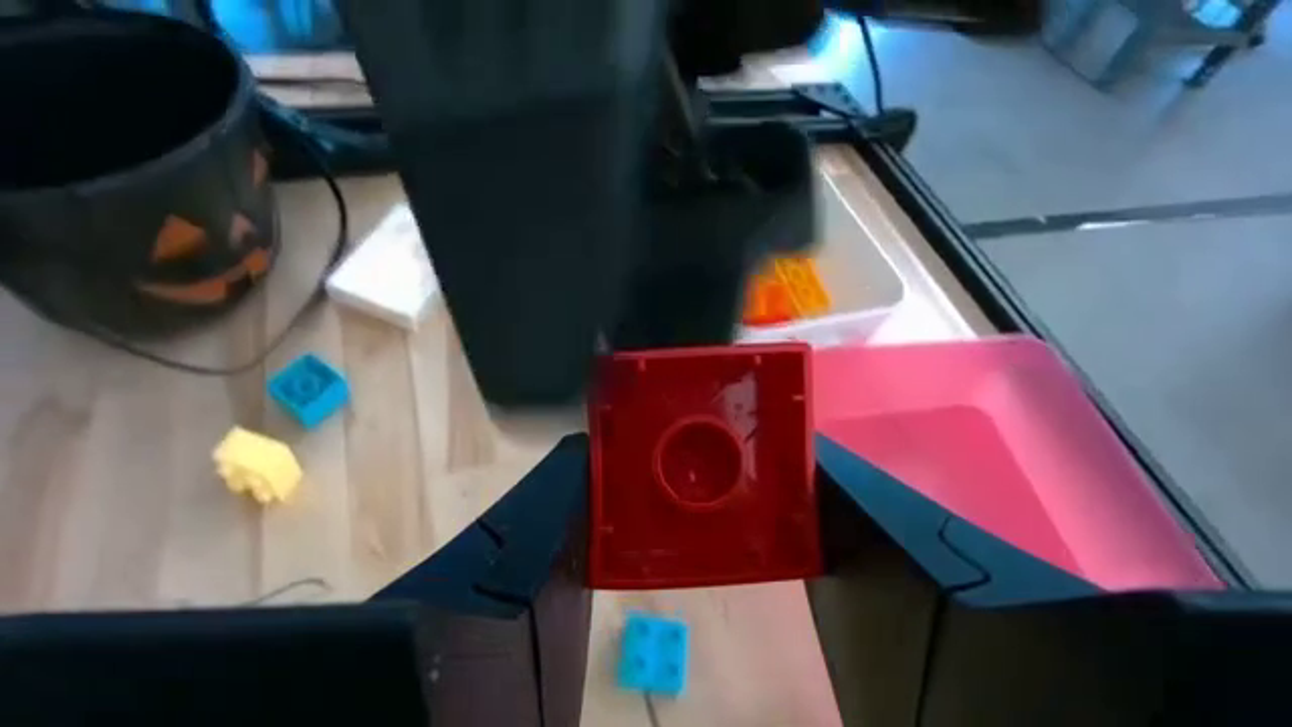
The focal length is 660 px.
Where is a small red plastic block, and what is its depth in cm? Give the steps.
Position in the image: (703, 491)
Opposite edges: (693, 348), (705, 586)
Apparent size = sqrt((705 - 693)^2 + (586 - 348)^2) = 238 px
Actual size: about 3.2 cm
Distance = focal length * actual size / apparent size = 660 * 3.2 / 238 = 8.9 cm
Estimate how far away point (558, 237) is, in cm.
7.0
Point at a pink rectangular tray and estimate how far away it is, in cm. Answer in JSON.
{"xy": [1002, 445], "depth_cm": 45.9}
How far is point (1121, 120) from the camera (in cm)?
274.9
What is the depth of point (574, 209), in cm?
6.9
